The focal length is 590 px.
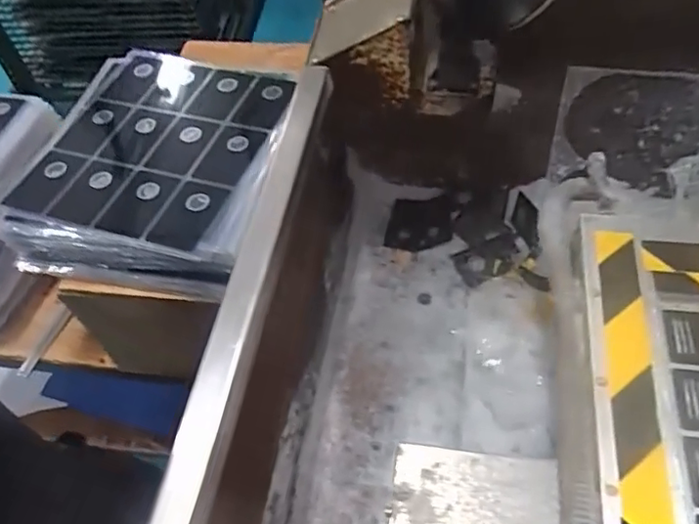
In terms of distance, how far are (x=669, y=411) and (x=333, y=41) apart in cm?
55.3

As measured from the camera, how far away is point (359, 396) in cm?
74.7

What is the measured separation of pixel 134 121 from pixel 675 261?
2.115 feet

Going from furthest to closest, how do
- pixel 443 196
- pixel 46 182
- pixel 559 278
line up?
pixel 443 196 → pixel 46 182 → pixel 559 278

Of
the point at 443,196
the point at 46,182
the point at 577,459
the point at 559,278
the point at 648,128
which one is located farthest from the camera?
the point at 443,196

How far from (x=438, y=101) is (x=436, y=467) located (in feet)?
1.32

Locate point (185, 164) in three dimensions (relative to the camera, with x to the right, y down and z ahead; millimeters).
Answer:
(-193, -114, 707)

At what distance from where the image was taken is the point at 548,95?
29.87 inches

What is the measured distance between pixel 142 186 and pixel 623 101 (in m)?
0.60

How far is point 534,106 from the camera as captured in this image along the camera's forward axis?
78.4 cm

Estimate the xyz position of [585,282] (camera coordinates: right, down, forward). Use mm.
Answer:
(244, 21, 606)

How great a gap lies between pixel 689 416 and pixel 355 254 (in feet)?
1.63

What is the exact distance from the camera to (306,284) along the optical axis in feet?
2.54

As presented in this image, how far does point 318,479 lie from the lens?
0.69 metres

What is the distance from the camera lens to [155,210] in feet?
2.21

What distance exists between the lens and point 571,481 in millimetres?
500

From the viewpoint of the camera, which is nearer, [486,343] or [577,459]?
[577,459]

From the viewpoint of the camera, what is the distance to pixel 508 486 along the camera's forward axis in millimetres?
533

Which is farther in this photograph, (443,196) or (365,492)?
(443,196)

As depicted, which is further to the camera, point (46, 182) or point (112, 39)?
point (112, 39)

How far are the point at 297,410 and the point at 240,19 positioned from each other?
163.5cm

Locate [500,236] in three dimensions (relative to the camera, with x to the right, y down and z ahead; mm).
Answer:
(222, -38, 868)

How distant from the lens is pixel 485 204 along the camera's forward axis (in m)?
0.88
